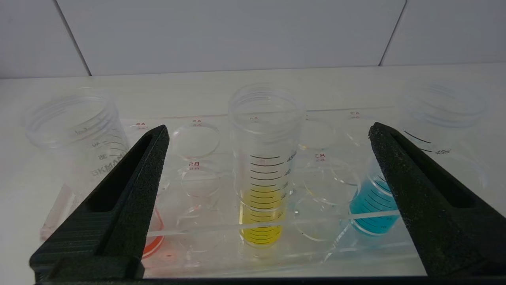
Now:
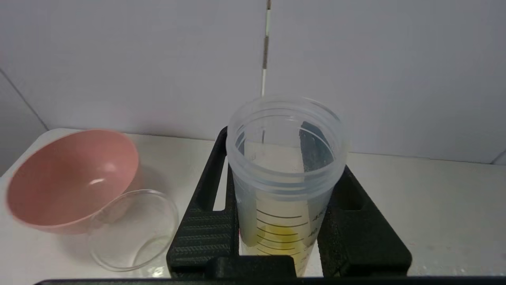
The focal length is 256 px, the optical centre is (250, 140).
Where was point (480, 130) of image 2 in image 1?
[349, 13]
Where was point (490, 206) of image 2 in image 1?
[373, 103]
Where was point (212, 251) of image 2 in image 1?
on the gripper
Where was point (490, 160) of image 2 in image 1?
[375, 62]
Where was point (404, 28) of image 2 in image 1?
out of view
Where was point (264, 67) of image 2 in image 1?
out of view
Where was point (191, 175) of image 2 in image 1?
out of view
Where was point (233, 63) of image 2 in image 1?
out of view
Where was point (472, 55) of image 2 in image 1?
out of view
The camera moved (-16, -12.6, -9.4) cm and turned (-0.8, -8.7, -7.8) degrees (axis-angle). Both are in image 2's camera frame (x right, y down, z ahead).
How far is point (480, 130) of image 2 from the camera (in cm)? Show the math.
Same point in image 1: (349, 13)
Lens distortion: small
Without the rotation = (349, 13) rotated by (0.8, 8.7, 7.8) degrees = (416, 17)
Disparity in y = 17 - 130 = -113 px
Pixels from centre = 17 - 140 = -123 px
Depth = (focal length * move down - pixels from centre * move ahead) / disparity = (256 * (-12.6) - (-123) * (-9.4)) / (-113) = (-3225.6 - 1156.2) / (-113) = -4381.8 / (-113) = 38.8 cm
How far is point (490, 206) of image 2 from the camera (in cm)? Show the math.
Same point in image 1: (373, 103)
Lens distortion: small
Without the rotation = (373, 103) rotated by (0.8, 8.7, 7.8) degrees = (430, 117)
Disparity in y = 117 - 206 = -89 px
Pixels from centre = 117 - 140 = -23 px
Depth = (focal length * move down - pixels from centre * move ahead) / disparity = (256 * (-12.6) - (-23) * (-9.4)) / (-89) = (-3225.6 - 216.2) / (-89) = -3441.8 / (-89) = 38.7 cm
